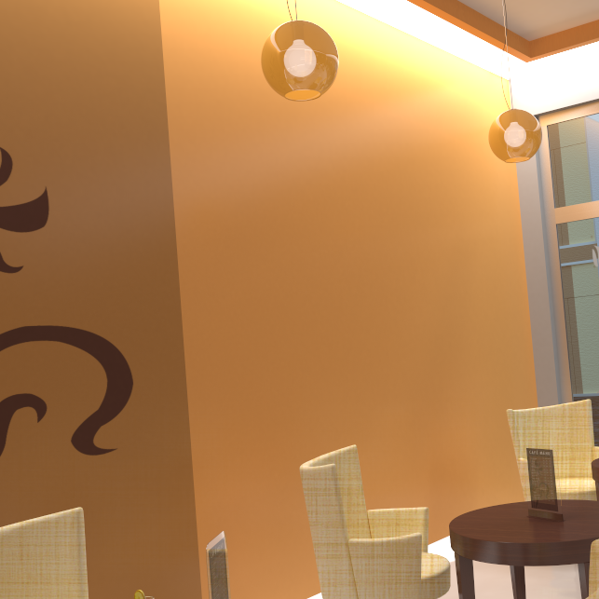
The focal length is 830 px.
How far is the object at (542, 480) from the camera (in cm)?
377.2
